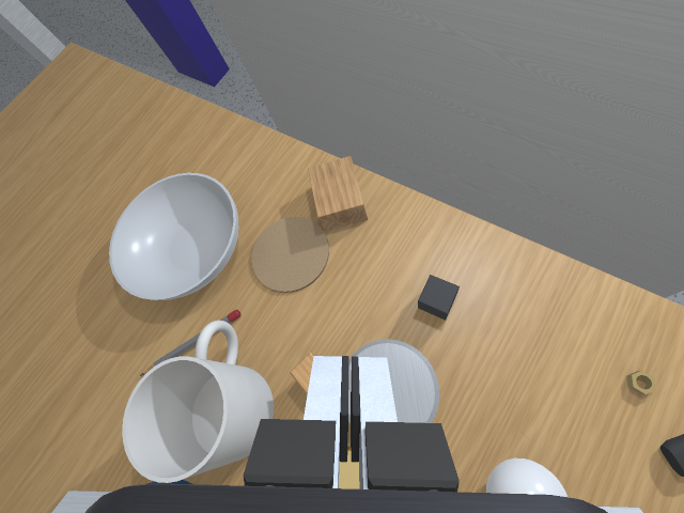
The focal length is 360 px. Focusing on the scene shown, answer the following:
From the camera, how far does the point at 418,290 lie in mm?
363

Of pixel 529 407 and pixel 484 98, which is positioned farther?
pixel 484 98

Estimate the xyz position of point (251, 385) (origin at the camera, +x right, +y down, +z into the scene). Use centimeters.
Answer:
(-8.1, 11.5, 32.1)

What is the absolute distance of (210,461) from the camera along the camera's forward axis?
0.259 metres

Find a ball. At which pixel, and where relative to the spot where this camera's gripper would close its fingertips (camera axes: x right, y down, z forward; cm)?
(524, 479), offset (12.4, 11.1, 11.6)

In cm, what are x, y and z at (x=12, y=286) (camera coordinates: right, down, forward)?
(-43.4, 4.0, 47.3)

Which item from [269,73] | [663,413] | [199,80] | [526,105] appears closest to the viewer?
[663,413]

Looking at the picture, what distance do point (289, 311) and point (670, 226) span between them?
716 millimetres

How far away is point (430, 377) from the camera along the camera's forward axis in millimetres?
299

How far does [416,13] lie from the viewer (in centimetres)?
57.6

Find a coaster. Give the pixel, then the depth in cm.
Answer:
(290,254), 40.3 cm

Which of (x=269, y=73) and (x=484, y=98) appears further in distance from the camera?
(x=269, y=73)

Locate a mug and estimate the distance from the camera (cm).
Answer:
[192,413], 36.0 cm

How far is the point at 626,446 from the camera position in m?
0.285

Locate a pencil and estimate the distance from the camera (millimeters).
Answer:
[190,342], 383 millimeters

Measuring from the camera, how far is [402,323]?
35.5 cm

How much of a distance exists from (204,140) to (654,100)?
617mm

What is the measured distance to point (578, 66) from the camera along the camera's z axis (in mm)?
505

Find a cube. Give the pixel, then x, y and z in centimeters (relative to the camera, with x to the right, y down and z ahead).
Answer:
[437, 297], at (8.7, 3.8, 32.8)

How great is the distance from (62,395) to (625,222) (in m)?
0.950

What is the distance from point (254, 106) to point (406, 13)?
1357 mm

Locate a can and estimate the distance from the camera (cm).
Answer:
(405, 379), 30.2 cm

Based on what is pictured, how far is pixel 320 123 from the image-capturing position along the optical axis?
1.054 meters
